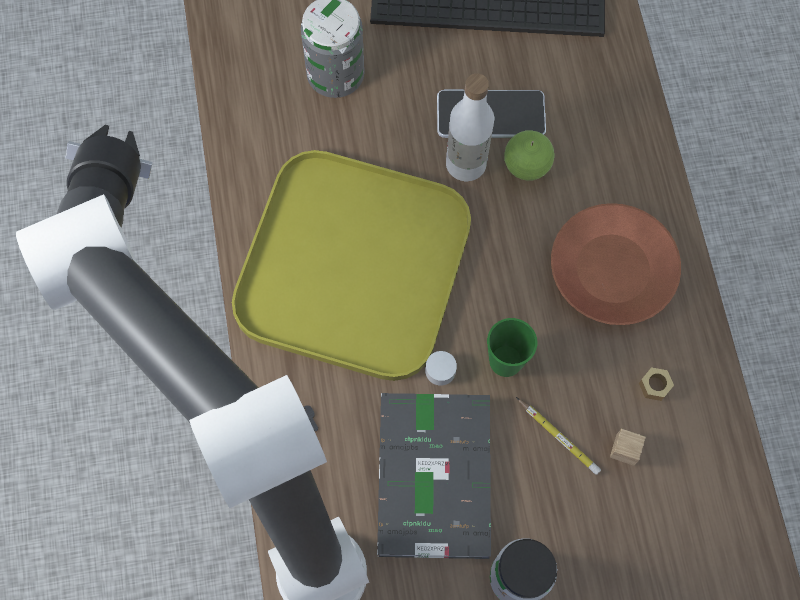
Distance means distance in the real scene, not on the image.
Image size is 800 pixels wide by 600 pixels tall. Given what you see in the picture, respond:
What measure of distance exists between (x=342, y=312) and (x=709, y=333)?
51.4 centimetres

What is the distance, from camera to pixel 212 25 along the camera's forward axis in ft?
5.908

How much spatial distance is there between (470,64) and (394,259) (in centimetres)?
33.9

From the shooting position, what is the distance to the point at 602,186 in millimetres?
1716

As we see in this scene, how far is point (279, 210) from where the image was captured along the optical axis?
1.696 metres

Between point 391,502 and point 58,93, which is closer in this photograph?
point 391,502

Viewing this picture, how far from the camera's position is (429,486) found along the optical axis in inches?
60.74

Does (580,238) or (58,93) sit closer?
(580,238)

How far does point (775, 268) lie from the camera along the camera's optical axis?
264.6cm

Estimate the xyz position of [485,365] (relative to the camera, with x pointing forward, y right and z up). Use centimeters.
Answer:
(162.5, 11.8, -9.1)

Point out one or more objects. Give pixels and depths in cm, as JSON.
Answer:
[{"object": "jar", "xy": [333, 47], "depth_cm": 162.8}, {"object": "block", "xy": [627, 447], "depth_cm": 155.2}]

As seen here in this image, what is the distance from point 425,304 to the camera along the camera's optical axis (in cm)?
165.1

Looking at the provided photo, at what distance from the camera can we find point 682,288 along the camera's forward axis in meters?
1.665

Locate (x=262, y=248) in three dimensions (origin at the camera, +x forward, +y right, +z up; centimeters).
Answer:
(167.7, -19.6, 7.4)

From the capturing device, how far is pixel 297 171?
1717mm

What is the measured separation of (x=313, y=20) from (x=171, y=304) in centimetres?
64.2

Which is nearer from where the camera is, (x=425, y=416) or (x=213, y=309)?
(x=425, y=416)

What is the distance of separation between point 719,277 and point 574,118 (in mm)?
1021
